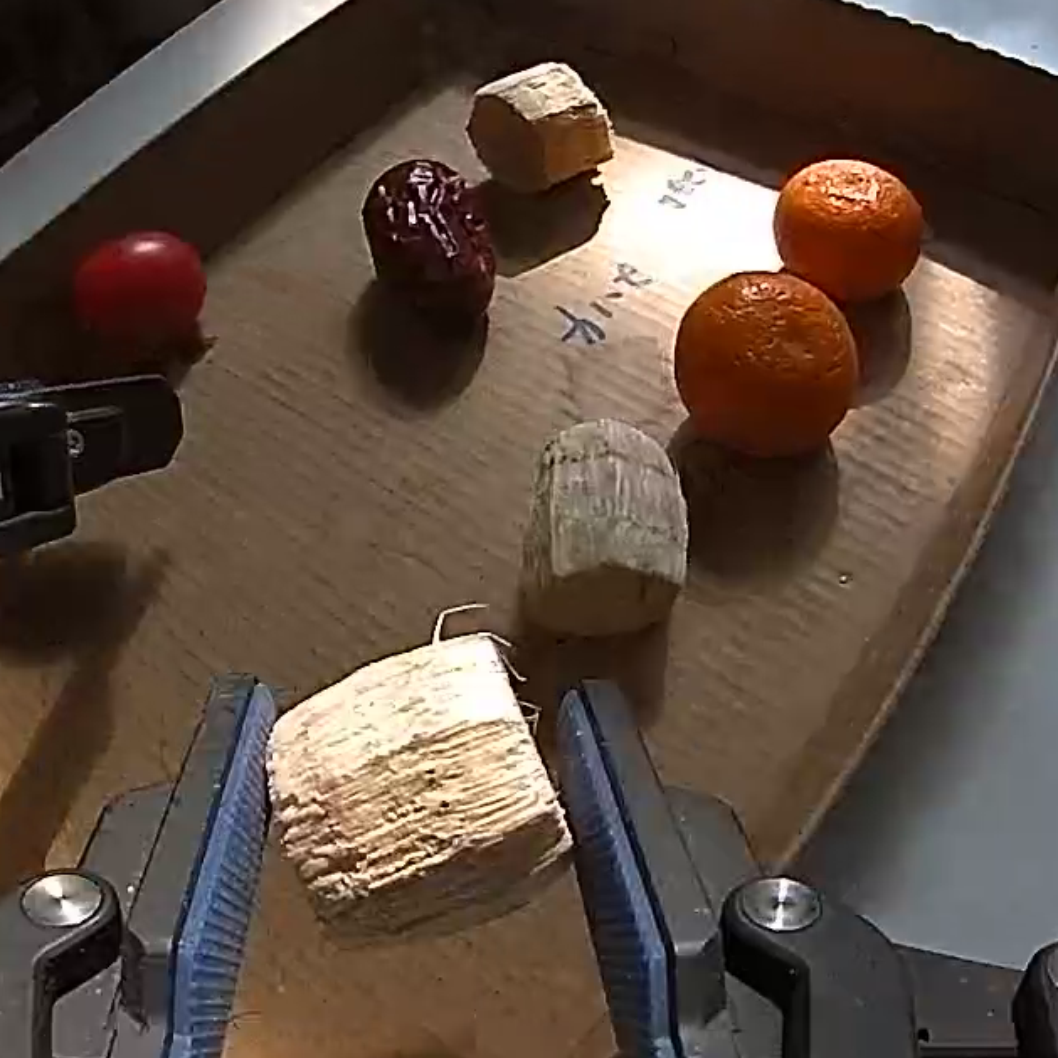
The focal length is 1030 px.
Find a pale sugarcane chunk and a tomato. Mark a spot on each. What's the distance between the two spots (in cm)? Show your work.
Pale sugarcane chunk: at (417, 811), depth ≈ 10.8 cm
Tomato: at (137, 286), depth ≈ 23.5 cm
Offset across the image ≈ 10.0 cm
Depth offset = 23.5 − 10.8 = 12.7 cm
Straight-line distance = √(offset across the image² + depth offset²) = √(10.0² + 12.7²) = 16.2 cm
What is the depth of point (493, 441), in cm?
21.1
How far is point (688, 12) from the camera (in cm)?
26.0
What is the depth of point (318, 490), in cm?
21.4
